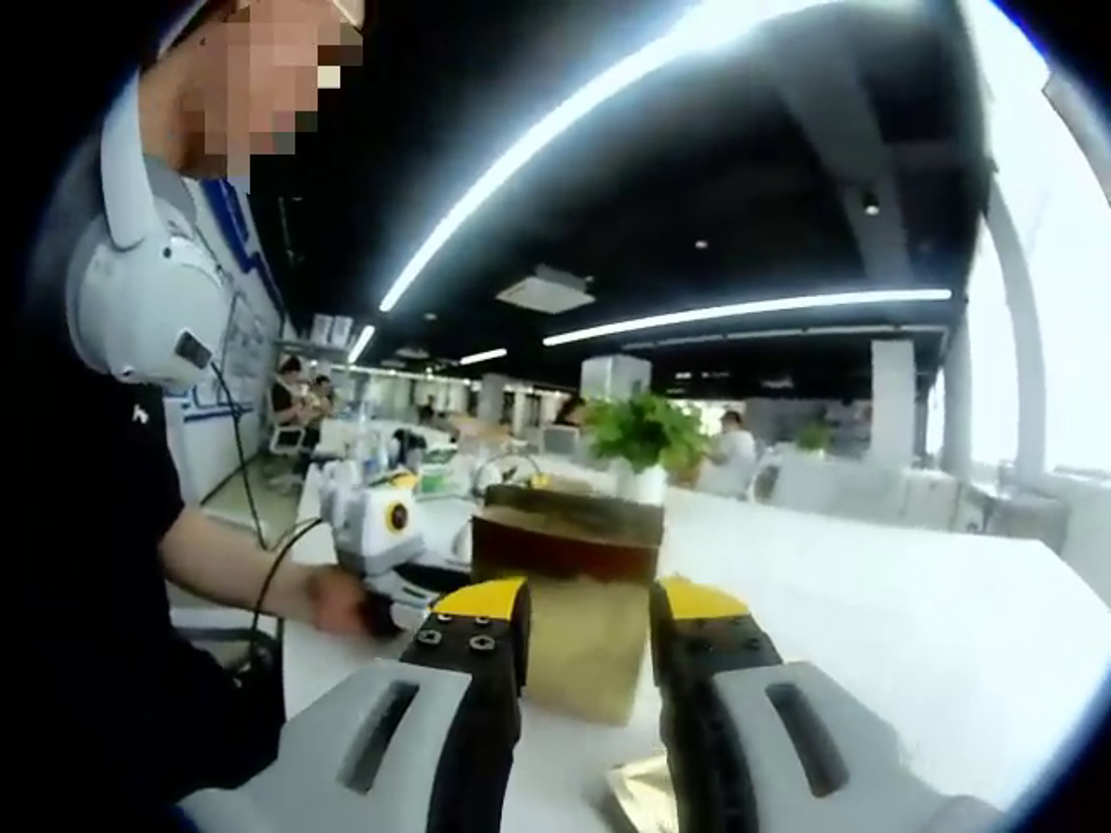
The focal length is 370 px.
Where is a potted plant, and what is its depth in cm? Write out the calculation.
Position in the image: (650, 438)
Edges: (598, 458), (704, 440)
Span in pixels = √((704 − 598)² + (458 − 440)²) = 108 px
Actual span ≈ 30.2 cm
Distance from the camera = focal length × actual span ÷ span in pixels = 370 × 30.2 ÷ 108 = 103.5 cm
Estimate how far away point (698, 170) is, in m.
2.214
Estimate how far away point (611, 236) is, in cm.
324.9
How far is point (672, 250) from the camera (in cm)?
335.4
